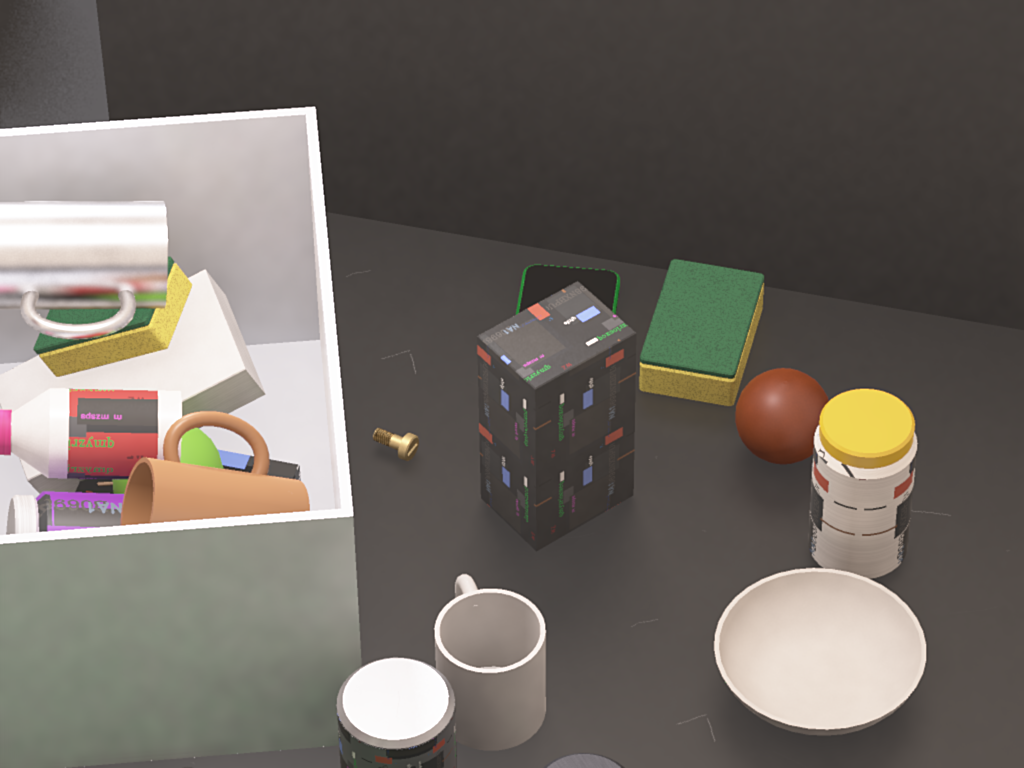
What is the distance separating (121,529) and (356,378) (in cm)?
42.8

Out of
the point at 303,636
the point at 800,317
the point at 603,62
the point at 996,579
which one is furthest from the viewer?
the point at 603,62

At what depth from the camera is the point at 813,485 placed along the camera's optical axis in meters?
2.657

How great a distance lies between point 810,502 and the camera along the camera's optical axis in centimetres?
267.9

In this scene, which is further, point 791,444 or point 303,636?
point 791,444

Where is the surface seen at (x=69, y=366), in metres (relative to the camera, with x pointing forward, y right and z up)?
(2.724, -0.304, 0.012)

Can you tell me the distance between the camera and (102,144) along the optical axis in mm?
2700

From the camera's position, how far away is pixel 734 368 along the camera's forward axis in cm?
278.5

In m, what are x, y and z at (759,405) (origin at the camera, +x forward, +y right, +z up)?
(2.726, 0.170, -0.015)

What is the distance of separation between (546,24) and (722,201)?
8.39 inches

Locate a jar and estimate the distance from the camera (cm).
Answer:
(862,483), 261.5 cm

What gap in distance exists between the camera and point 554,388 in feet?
8.565

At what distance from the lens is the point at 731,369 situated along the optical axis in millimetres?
2784

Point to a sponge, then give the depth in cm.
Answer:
(701, 332), 281.0 cm

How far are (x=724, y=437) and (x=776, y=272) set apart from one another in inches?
18.07

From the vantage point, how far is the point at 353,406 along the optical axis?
2810 mm

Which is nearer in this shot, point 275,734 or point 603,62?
point 275,734

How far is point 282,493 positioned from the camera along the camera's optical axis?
252.9 cm

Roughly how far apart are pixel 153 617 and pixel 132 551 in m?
0.063
